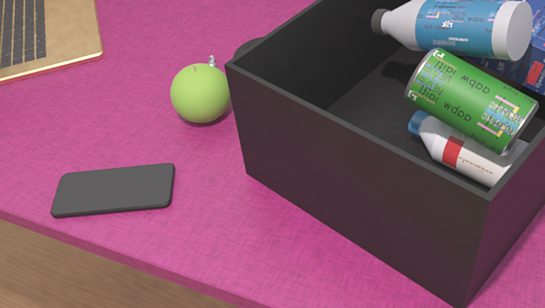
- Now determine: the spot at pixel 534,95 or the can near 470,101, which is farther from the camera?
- The spot at pixel 534,95 lies farther out.
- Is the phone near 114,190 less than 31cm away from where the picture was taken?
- no
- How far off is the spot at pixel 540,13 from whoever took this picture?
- Estimated at 64.8cm.
